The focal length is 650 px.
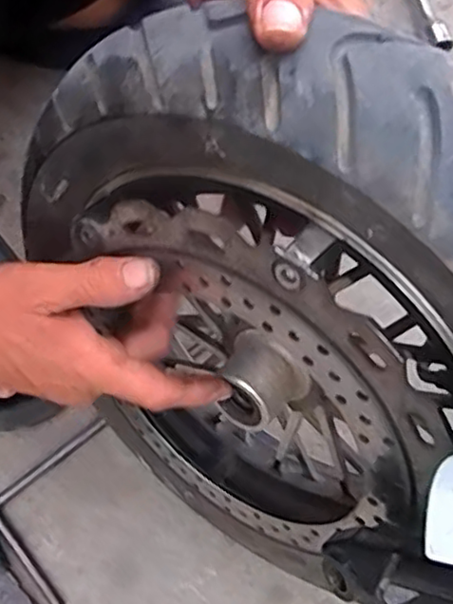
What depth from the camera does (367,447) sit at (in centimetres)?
30.2

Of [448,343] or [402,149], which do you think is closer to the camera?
[402,149]

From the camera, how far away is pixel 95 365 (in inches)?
12.63

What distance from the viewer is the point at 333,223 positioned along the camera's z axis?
0.876 feet

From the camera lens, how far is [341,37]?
0.25m

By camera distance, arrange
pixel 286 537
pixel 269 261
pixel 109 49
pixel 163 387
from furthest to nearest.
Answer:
pixel 286 537
pixel 163 387
pixel 109 49
pixel 269 261

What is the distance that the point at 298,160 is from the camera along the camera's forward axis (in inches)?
9.75

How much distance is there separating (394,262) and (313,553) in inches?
8.40

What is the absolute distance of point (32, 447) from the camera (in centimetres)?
55.1

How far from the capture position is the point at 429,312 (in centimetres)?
26.6

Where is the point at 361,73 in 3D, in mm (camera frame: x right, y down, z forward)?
(48, -82, 239)

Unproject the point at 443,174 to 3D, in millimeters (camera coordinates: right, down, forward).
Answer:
(75, -44, 230)

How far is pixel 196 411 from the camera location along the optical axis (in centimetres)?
47.9

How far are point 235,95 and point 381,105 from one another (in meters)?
0.06

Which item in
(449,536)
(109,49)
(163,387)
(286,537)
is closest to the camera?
(449,536)

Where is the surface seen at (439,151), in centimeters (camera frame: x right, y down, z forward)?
(7.4, -5.2, 23.1)

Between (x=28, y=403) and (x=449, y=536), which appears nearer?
(x=449, y=536)

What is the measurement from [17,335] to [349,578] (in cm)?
19.2

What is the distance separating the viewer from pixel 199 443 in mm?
476

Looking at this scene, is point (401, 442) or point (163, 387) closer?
point (401, 442)

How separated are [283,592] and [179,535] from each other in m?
0.10

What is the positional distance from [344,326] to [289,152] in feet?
0.24

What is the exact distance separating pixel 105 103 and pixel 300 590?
1.348 feet
